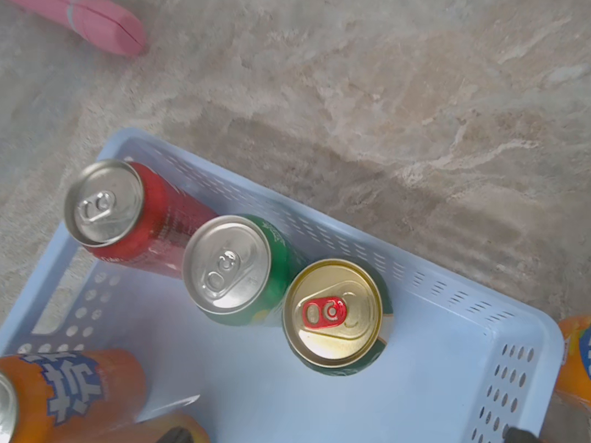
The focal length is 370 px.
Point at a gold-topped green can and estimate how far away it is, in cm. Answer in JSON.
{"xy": [338, 305], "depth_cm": 20.4}
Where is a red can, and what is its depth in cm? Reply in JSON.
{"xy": [133, 220], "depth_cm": 23.4}
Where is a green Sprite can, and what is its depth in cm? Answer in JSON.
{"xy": [243, 264], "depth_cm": 21.8}
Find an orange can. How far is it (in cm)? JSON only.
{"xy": [23, 405], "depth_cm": 22.0}
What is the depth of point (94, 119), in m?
0.405
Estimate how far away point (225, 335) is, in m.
0.325
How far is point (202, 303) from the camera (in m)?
0.216
